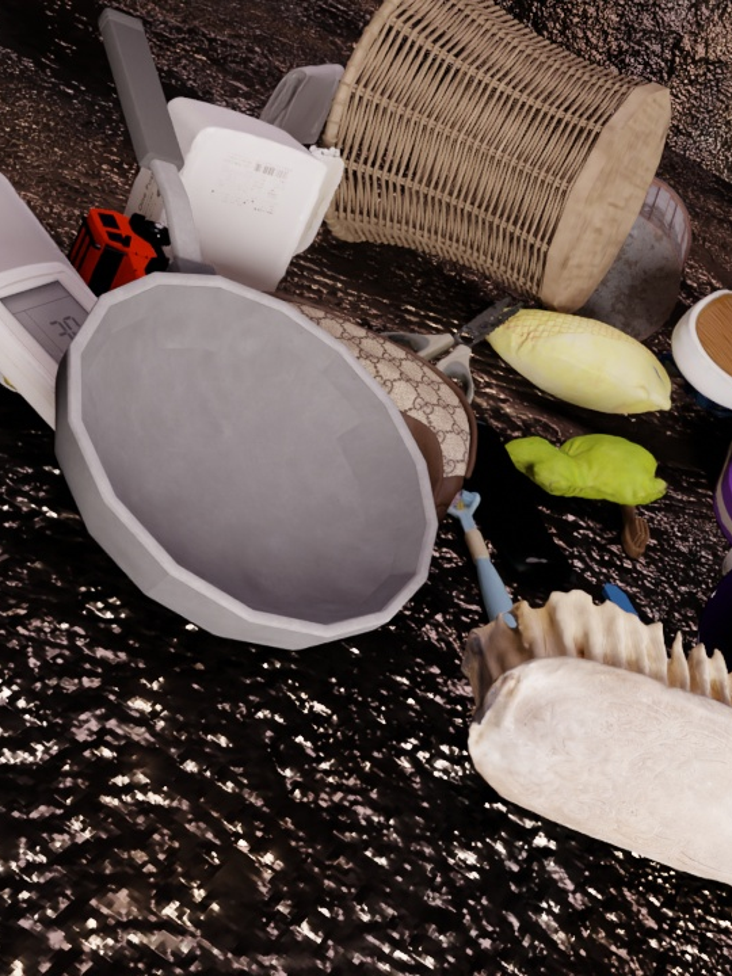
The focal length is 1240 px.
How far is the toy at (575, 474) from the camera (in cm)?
78.4
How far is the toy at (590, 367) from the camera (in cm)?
95.2
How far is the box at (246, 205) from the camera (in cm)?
80.9
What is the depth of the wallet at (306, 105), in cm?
117.4
